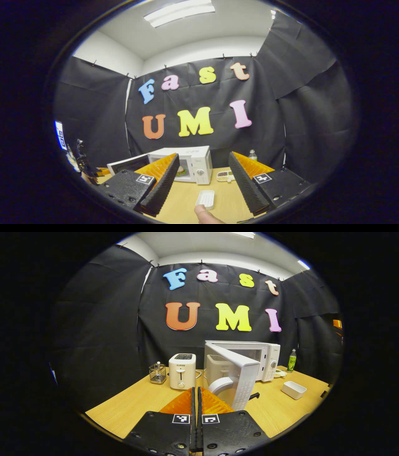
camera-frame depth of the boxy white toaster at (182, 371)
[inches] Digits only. 14.7
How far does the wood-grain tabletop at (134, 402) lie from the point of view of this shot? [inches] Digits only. 9.5
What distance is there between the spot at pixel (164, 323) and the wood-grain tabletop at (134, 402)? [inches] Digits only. 27.7
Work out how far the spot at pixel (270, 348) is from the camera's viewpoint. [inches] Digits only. 15.2
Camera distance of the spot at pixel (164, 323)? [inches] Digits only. 31.0
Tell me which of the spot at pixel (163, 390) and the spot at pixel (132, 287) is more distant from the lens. spot at pixel (132, 287)
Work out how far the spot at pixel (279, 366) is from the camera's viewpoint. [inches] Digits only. 27.1
